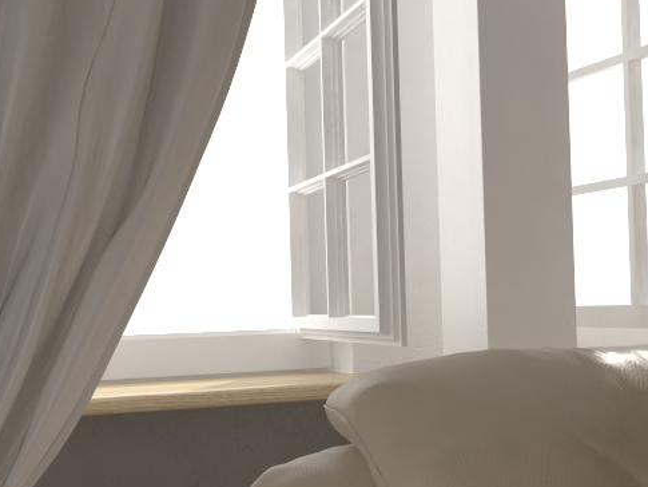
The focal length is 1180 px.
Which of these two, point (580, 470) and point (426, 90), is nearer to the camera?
point (580, 470)

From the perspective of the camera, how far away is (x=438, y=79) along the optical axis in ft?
8.04

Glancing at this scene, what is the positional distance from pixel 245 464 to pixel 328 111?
74 cm

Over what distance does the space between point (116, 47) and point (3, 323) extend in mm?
404

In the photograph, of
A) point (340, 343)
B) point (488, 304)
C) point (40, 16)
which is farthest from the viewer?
point (340, 343)

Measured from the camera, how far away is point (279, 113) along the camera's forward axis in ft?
8.78

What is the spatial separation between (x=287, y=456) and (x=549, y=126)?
87 cm

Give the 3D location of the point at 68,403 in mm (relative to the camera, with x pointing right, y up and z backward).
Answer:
(-343, -216, -1637)

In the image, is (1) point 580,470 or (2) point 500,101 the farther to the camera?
(2) point 500,101

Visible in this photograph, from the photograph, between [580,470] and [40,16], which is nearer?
[580,470]

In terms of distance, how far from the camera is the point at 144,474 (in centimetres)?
238

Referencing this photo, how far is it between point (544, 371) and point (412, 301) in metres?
1.41

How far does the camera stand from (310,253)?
2646 mm

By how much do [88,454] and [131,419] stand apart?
0.10 meters

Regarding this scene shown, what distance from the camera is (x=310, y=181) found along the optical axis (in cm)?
240

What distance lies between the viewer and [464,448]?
108cm

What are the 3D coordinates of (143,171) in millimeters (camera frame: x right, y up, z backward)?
(-257, 102, -1735)

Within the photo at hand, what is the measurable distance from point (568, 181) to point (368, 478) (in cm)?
126

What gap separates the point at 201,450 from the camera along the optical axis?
7.96 ft

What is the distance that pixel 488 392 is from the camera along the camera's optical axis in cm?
116

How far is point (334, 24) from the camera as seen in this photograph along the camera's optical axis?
2.22m

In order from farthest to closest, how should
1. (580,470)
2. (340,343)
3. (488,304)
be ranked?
(340,343)
(488,304)
(580,470)

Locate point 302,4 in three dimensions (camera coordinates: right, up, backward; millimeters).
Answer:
(-46, 532, -2672)
